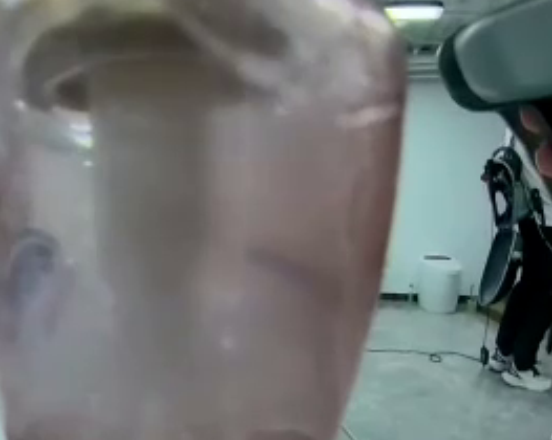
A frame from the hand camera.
In camera coordinates, the spot at [408, 350] has a depth of 7 ft.
The spot at [408, 350] and the spot at [420, 208] are 7 ft apart.
The straight-line distance between the spot at [414, 162] and the spot at [395, 302] is 5 ft.
The z-distance from the camera to the spot at [420, 208] is 12 ft.
Seen from the camera, the spot at [395, 302] lies at a depth of 12 ft.
